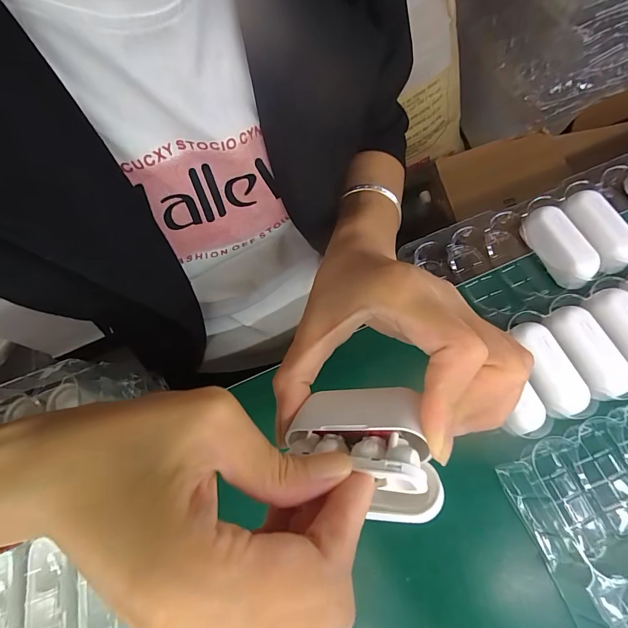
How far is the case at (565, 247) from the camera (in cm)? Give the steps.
Opposite edges: (533, 210), (587, 282)
True size ≈ 6.7 cm
Apparent size = √((587 - 533)² + (282 - 210)²) = 90 px
Focal length ≈ 370 px
Depth = focal length · true size / apparent size = 370 · 6.7 / 90 = 27.5 cm
